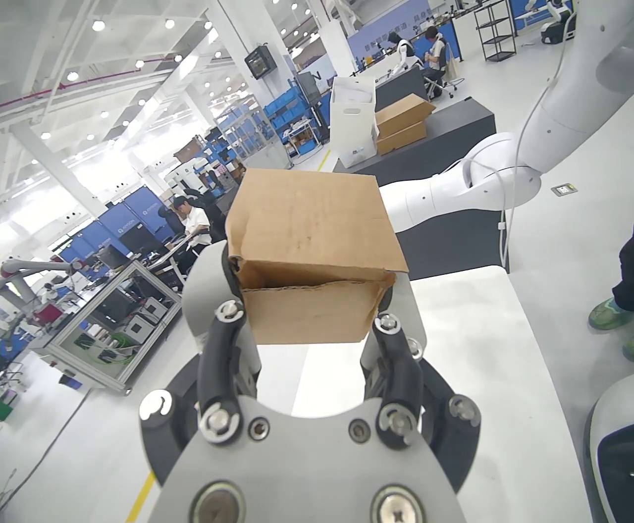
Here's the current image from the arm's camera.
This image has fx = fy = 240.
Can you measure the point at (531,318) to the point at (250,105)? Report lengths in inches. 279.6 in
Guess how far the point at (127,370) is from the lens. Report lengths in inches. 96.5 in
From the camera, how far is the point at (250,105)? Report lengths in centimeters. 602.3 cm
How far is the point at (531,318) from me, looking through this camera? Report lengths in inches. 43.3 in
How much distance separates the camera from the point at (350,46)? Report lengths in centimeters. 596.1 cm
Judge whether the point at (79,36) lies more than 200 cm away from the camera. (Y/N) Y
